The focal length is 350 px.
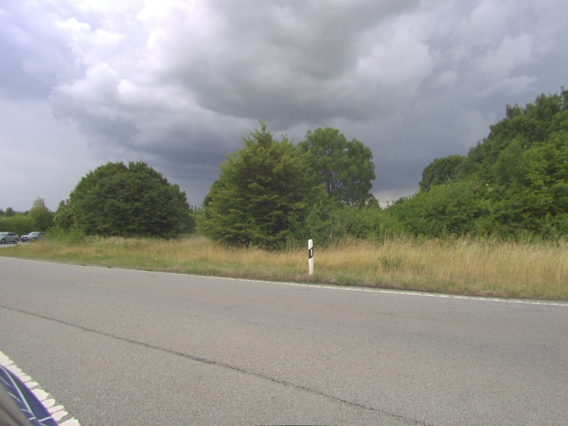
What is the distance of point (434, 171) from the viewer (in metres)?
41.7

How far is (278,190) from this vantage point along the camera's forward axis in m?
21.2

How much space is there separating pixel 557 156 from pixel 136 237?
3003cm

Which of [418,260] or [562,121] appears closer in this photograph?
[418,260]

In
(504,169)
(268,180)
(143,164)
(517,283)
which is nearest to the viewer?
(517,283)

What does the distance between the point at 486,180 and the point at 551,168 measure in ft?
11.0

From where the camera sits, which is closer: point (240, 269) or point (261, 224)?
point (240, 269)

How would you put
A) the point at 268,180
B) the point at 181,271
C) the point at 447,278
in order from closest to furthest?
the point at 447,278
the point at 181,271
the point at 268,180

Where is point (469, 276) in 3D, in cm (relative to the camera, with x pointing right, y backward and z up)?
(499, -937, -166)

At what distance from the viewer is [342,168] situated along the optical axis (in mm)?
23464

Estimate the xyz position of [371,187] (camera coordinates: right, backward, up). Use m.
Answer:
(6.50, -25.91, 1.85)

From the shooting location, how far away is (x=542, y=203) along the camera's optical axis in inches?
699

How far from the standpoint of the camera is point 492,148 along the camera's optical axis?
24.6 metres

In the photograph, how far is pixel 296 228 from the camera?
17278 millimetres

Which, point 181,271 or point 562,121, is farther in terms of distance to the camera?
point 562,121

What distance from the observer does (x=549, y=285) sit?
8.27 metres

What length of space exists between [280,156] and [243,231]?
14.8 feet

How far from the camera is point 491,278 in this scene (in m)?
9.13

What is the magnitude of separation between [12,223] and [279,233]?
64468 millimetres

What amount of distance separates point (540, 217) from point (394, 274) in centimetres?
1358

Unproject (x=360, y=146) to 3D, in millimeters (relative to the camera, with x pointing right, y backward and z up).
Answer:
(5364, -24654, 4555)

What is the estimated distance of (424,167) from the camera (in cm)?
4332

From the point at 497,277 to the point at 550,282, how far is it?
116cm
